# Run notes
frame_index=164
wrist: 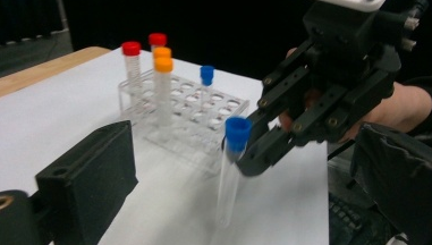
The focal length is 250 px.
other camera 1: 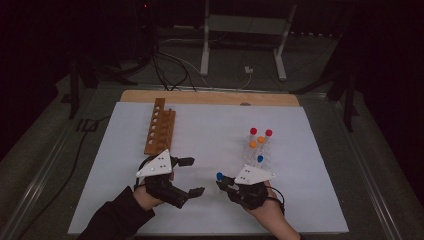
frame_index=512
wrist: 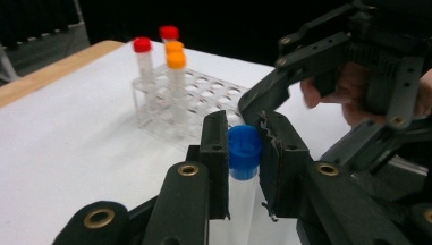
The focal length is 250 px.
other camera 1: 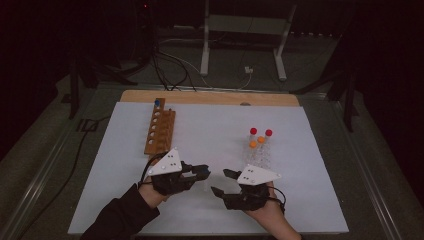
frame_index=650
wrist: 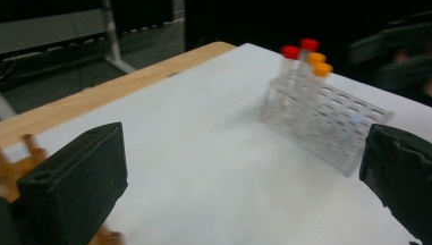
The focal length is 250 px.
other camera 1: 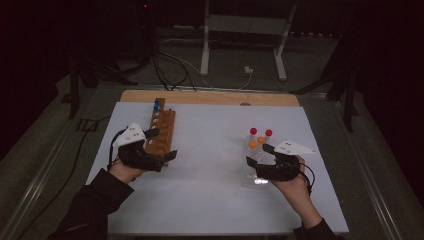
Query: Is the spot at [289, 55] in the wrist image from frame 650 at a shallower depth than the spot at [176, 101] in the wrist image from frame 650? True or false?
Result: true
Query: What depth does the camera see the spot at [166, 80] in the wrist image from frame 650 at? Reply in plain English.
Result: Roughly 491 millimeters.
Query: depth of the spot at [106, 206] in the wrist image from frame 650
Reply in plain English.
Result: The spot at [106, 206] in the wrist image from frame 650 sits about 78 millimeters away.
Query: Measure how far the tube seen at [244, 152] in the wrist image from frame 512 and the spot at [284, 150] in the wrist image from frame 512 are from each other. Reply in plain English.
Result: The distance is about 22 millimeters.
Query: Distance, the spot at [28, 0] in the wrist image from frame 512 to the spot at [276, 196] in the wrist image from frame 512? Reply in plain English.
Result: About 2538 millimeters apart.
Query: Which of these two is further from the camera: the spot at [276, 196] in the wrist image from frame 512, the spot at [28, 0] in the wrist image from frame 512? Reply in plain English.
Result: The spot at [28, 0] in the wrist image from frame 512, it's more distant.
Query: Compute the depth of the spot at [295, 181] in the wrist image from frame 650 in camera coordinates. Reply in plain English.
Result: Estimated at 311 millimeters.
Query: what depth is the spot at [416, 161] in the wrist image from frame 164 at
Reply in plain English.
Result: Roughly 63 millimeters from the viewpoint.
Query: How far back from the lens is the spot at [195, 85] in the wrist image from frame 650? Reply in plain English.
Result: I'd estimate 481 millimeters.
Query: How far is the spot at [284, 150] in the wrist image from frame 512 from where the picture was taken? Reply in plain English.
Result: The camera is 74 millimeters from the spot at [284, 150] in the wrist image from frame 512.
